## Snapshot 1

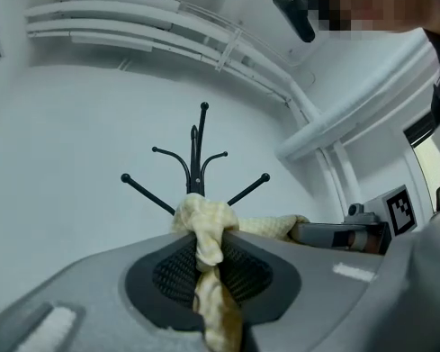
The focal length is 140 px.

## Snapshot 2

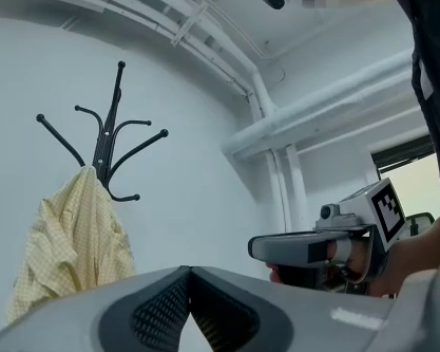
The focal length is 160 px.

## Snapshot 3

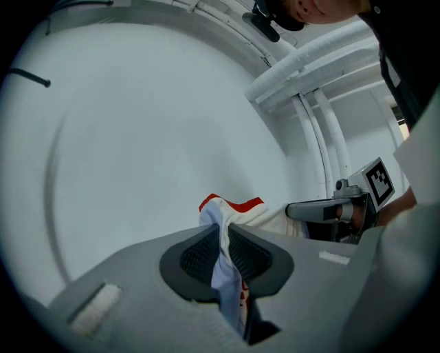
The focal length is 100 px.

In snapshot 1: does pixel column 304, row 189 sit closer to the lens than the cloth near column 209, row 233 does No
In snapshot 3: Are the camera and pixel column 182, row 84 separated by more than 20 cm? Yes
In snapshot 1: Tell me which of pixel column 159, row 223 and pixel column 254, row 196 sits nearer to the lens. Going with pixel column 159, row 223.
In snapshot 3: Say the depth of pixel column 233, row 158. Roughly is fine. 54 cm, roughly.
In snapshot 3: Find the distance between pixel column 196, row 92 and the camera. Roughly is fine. I'd say 50 cm.
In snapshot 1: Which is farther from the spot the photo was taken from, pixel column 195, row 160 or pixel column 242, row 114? That's pixel column 242, row 114.
